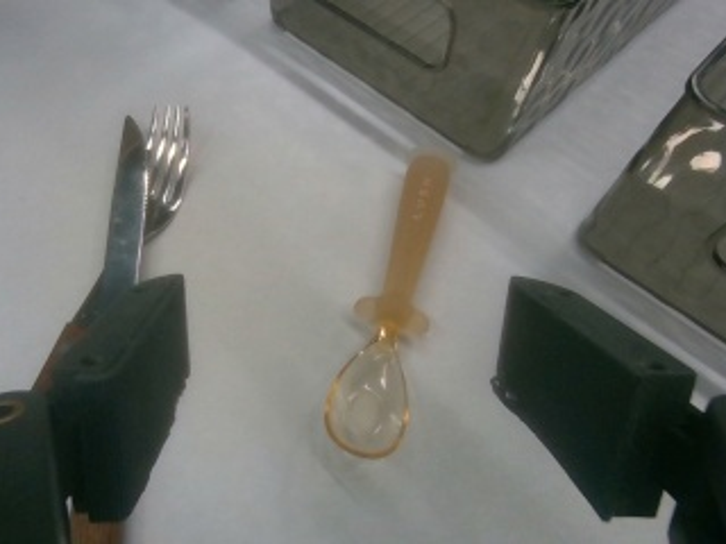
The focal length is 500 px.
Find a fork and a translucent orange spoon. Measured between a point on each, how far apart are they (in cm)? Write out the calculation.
Fork: pixel (166, 141), depth ≈ 23.3 cm
Translucent orange spoon: pixel (368, 406), depth ≈ 17.2 cm
Difference in the image plane ≈ 13.9 cm
Depth difference = 23.3 − 17.2 = 6.1 cm
Total distance = √(difference in the image plane² + depth difference²) = √(13.9² + 6.1²) = 15.2 cm
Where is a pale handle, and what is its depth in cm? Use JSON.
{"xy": [389, 311], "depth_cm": 18.0}
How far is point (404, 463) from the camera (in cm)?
16.3
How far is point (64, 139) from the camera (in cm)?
23.8
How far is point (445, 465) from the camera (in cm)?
16.3
